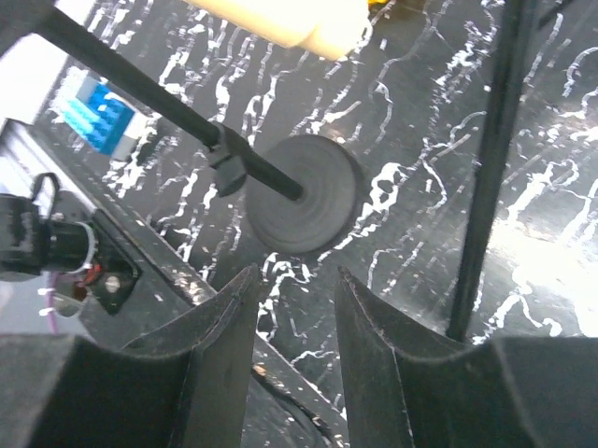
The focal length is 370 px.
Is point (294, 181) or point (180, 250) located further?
point (180, 250)

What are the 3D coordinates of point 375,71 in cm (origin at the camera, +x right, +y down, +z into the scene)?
(6.9, -14.3, 33.4)

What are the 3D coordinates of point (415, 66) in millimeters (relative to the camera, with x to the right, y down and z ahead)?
(101, -141, 318)

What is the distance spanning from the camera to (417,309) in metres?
0.292

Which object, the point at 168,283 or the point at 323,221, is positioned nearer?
the point at 323,221

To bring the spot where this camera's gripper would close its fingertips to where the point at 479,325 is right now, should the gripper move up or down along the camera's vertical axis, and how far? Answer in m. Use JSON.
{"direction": "down", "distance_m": 0.053}

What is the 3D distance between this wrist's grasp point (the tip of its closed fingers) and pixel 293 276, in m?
0.196

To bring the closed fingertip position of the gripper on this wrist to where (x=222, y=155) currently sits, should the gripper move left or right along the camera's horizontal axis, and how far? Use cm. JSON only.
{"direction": "left", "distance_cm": 4.5}

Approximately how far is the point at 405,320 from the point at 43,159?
25.20 inches

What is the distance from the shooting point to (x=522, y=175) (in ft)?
0.892

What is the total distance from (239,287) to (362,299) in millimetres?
40

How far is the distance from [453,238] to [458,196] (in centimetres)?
3.4

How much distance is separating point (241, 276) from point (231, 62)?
1.146 ft

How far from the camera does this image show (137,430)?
0.048m

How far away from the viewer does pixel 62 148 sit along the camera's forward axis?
0.534 meters

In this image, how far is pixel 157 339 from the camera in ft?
0.252

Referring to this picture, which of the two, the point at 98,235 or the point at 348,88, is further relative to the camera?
the point at 98,235

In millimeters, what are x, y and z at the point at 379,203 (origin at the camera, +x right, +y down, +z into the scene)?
(69, -21, 317)

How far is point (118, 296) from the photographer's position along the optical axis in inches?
17.13

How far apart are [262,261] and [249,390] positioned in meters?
0.125

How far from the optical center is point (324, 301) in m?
0.327

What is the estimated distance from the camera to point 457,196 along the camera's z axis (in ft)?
0.952

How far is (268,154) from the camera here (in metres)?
0.372

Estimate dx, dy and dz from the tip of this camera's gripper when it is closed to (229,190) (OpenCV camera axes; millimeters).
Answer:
(-43, -43, 85)

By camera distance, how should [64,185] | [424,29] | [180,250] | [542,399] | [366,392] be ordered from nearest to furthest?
[542,399] < [366,392] < [424,29] < [180,250] < [64,185]

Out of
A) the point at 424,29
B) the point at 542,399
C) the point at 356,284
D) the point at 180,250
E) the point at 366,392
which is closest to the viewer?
the point at 542,399

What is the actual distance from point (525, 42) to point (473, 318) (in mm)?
199
